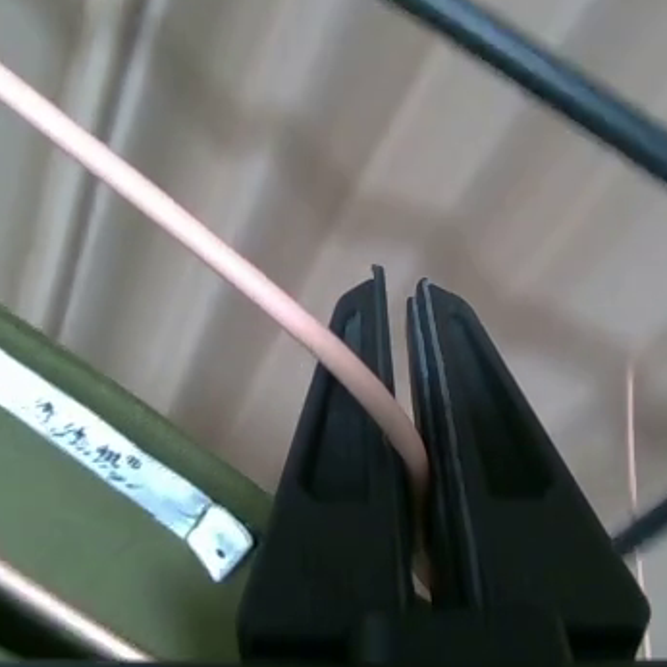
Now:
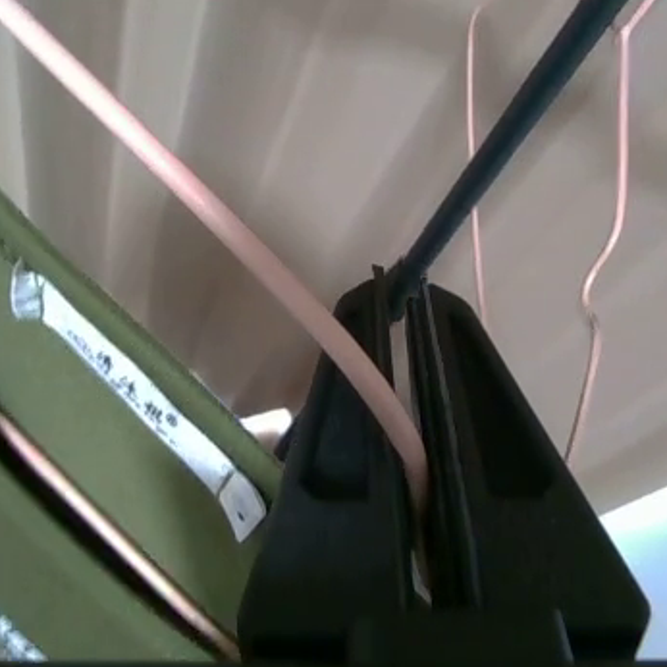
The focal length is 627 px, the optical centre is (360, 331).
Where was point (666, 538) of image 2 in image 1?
out of view
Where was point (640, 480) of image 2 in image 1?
out of view
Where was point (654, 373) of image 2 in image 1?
out of view
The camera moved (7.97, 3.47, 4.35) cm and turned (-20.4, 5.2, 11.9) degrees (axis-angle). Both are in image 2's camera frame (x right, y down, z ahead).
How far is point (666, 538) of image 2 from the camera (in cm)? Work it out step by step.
In image 1: out of view, so can't triangulate
Depth by eye: about 104.7 cm
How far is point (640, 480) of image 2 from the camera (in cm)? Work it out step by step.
In image 1: out of view, so can't triangulate
Depth by eye: about 114.8 cm
